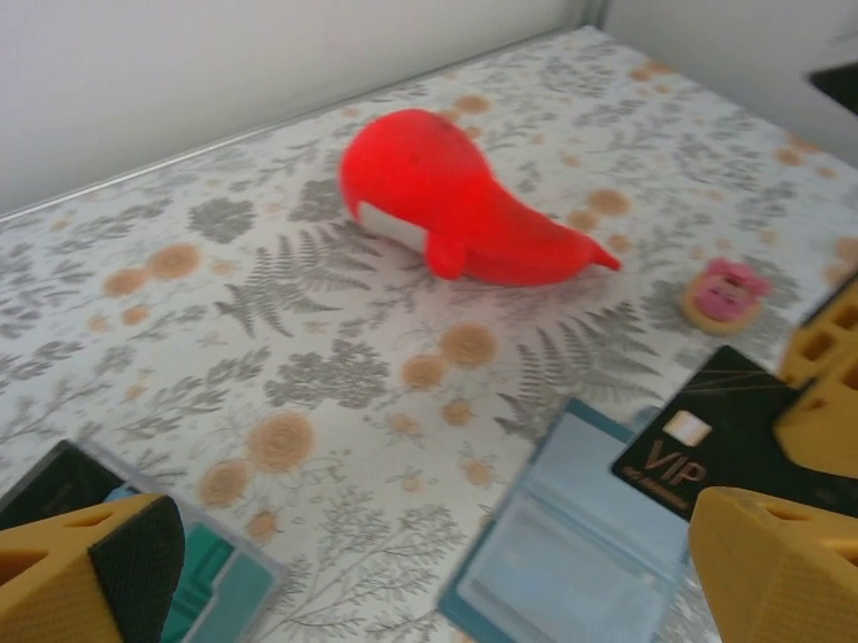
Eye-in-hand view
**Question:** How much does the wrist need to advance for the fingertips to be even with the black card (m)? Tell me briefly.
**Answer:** 0.06 m along the approach axis.

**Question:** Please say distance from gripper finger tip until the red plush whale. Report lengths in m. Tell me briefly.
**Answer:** Looks like 0.31 m.

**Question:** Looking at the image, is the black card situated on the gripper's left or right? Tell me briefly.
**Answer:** Right.

